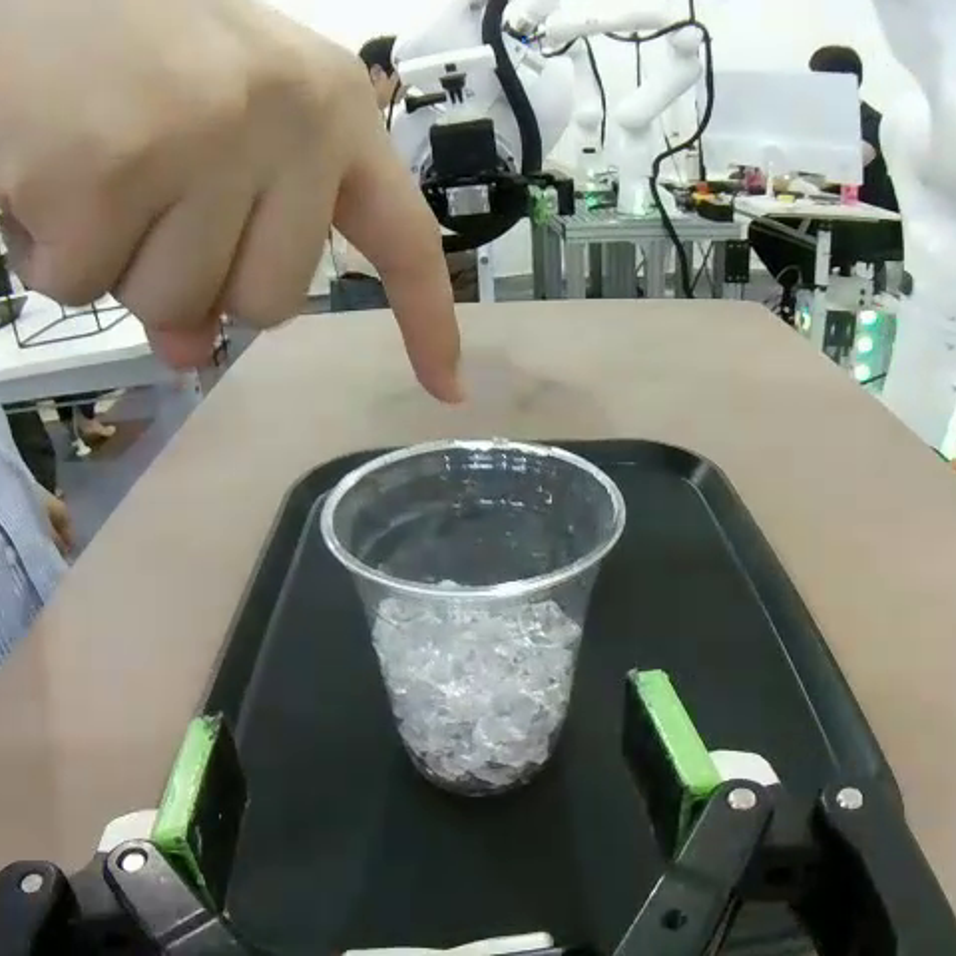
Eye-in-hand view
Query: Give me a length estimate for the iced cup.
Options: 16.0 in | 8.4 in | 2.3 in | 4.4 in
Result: 4.4 in
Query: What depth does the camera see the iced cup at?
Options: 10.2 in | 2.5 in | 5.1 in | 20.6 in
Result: 10.2 in
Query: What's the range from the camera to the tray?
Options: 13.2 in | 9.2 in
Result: 9.2 in
